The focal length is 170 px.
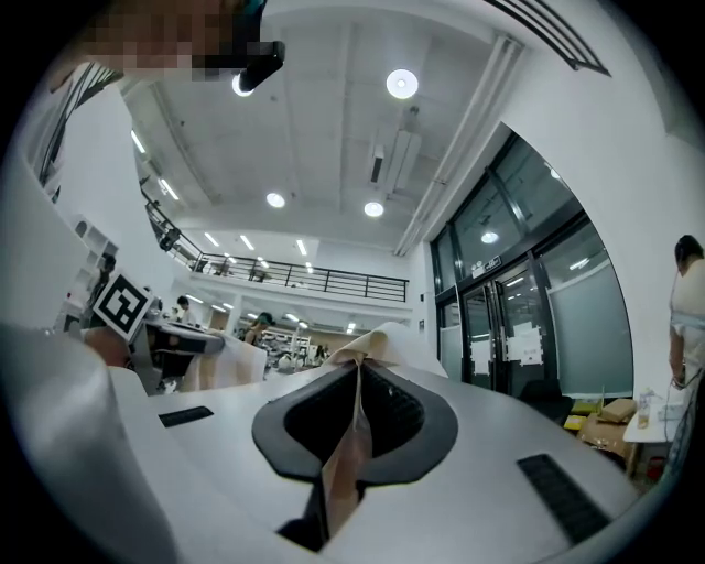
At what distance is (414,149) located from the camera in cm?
288.0

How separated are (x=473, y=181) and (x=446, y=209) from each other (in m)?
0.91

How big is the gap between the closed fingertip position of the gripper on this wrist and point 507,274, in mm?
2881

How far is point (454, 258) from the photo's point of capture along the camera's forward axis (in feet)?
11.12

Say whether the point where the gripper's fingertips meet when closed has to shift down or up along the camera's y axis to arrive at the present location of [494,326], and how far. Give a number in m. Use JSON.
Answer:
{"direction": "down", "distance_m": 0.669}

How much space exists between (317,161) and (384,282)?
4118 mm

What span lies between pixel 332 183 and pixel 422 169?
8.593 feet

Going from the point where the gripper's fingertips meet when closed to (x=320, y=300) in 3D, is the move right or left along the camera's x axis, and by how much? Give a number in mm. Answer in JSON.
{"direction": "left", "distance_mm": 1125}

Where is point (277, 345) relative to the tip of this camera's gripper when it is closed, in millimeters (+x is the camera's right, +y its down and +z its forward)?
(-2283, 1738, 3993)

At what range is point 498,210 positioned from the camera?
2.25 m

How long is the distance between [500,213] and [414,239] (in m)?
2.78

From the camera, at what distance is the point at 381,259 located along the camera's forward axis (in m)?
5.65

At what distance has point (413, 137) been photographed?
104.46 inches

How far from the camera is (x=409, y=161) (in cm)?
315.9

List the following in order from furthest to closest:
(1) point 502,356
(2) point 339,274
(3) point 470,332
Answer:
(2) point 339,274 > (3) point 470,332 > (1) point 502,356

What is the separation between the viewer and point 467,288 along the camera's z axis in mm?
2819

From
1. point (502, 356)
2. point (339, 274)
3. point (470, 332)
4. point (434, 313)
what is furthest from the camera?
point (339, 274)

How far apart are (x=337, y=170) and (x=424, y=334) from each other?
4921 mm

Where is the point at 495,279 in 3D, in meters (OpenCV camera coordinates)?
(2.143, -0.015, 2.220)

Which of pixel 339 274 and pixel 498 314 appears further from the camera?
pixel 339 274

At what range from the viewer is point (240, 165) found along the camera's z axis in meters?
3.81

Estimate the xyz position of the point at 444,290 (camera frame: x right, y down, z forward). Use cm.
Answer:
(210.3, 25.4, 389.7)

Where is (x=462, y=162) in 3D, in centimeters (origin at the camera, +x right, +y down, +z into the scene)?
(210.2, -244.1, 268.8)

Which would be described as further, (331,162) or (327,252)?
(327,252)

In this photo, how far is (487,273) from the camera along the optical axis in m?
2.30

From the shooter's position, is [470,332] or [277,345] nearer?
[470,332]

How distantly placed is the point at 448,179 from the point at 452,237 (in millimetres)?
1336
